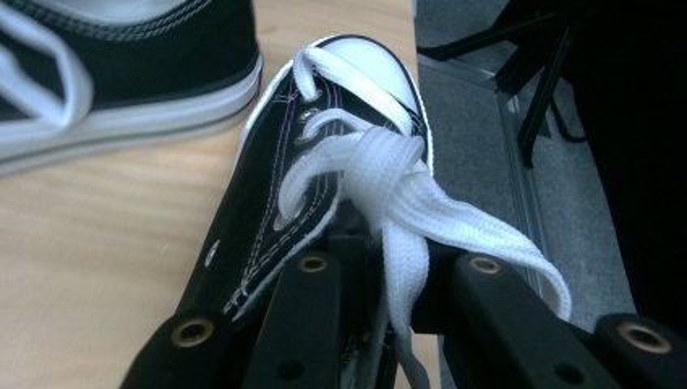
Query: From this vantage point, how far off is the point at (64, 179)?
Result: 15.5 cm
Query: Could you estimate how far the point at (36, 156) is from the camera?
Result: 14.7 cm
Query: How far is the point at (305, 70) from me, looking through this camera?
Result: 14.8 cm
